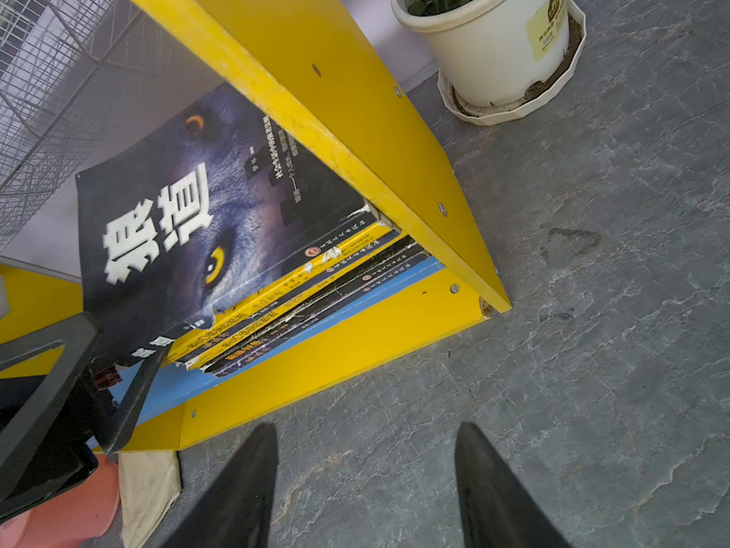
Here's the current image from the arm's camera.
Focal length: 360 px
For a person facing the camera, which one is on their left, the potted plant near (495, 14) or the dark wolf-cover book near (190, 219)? the potted plant
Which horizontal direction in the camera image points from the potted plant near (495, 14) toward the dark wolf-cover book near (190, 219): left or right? left
